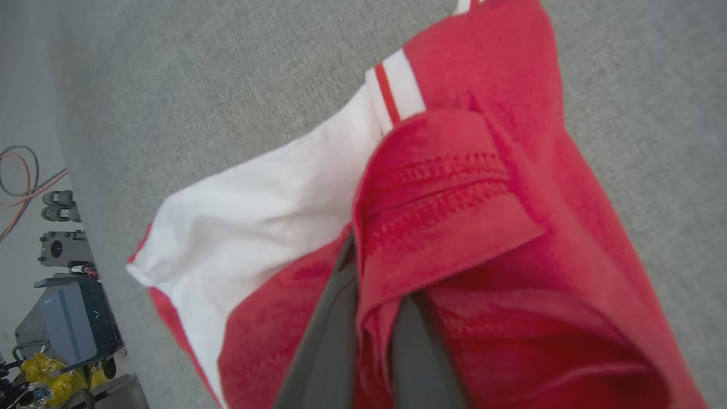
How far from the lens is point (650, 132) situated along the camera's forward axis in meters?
0.095

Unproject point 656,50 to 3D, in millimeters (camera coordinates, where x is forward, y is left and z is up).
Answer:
(97, -110, 57)

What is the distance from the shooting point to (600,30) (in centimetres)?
10.1

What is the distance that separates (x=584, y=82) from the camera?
100 millimetres

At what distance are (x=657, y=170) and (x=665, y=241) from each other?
0.97 inches

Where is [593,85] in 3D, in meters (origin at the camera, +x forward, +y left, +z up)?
(0.099, -0.085, 0.043)

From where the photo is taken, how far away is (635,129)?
0.095 m

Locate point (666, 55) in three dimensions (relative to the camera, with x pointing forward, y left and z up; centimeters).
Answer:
(9.7, -11.3, 5.5)

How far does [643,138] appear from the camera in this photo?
0.311ft

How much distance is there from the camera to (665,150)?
9.5 cm

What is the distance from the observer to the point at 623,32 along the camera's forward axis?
0.327 feet

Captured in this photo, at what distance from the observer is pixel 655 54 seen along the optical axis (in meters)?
0.097

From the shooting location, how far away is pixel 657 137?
95 millimetres
